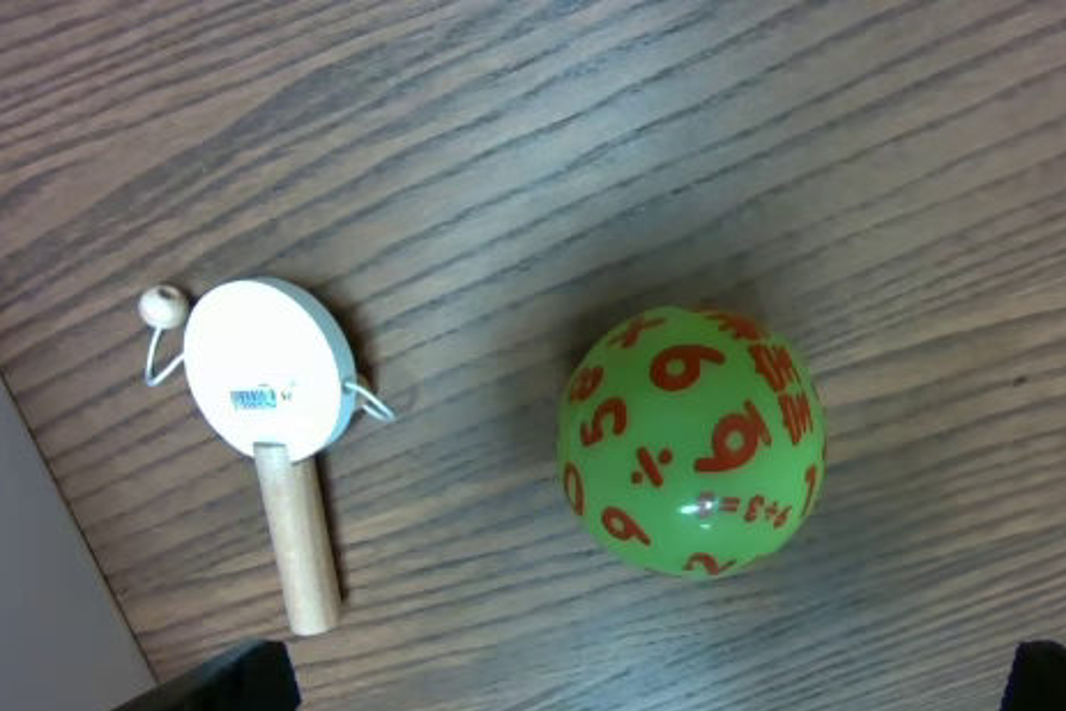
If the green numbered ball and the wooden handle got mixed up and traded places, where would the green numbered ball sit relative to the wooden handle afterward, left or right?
Left.
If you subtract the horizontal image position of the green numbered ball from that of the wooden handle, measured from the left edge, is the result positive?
No.
